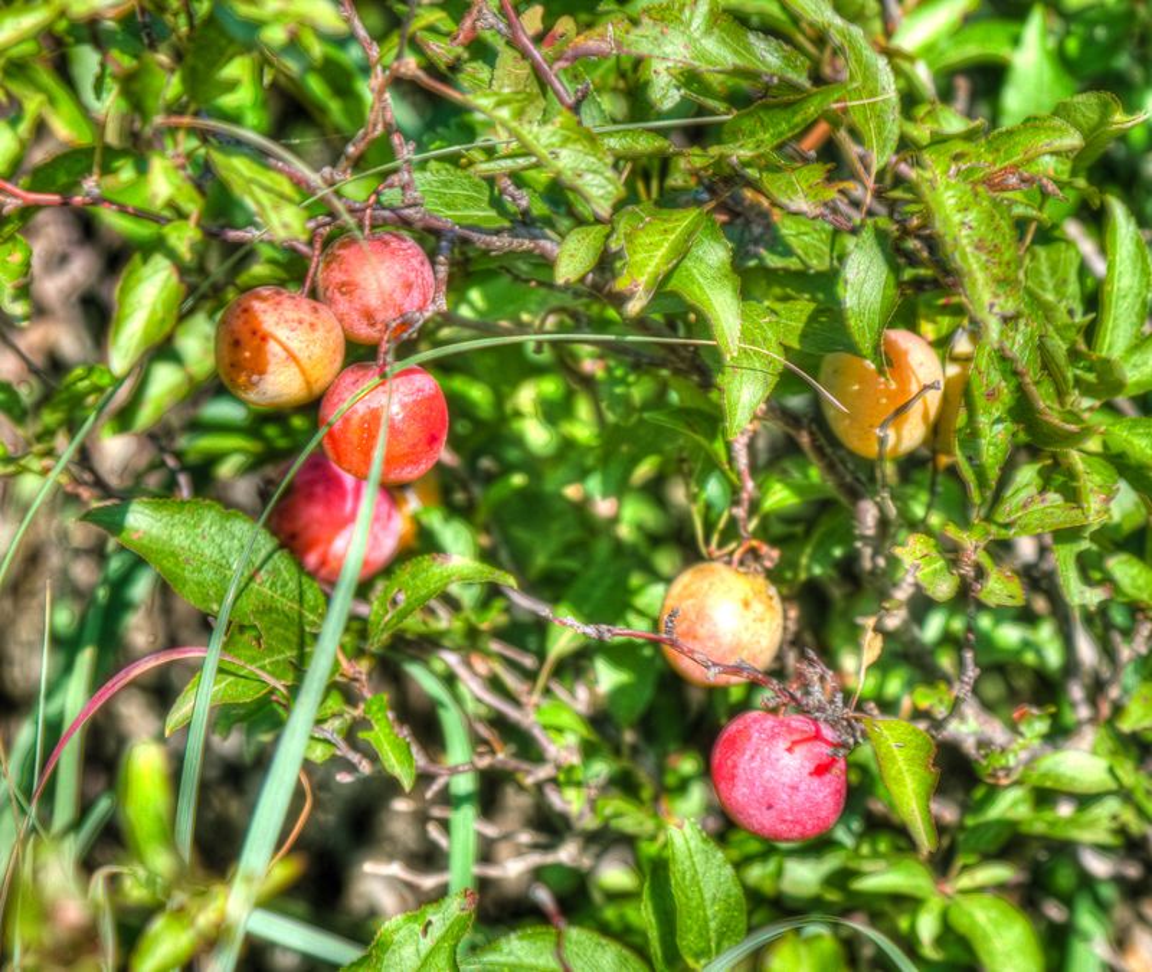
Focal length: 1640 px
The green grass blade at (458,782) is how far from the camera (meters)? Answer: around 0.340 m
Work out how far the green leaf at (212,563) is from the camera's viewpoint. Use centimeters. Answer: around 29.8 cm
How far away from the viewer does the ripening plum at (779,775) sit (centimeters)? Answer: around 28.7 cm
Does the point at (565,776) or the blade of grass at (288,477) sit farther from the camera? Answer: the point at (565,776)
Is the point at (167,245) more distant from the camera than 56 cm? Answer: no
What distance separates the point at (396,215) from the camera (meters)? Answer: around 0.284 m
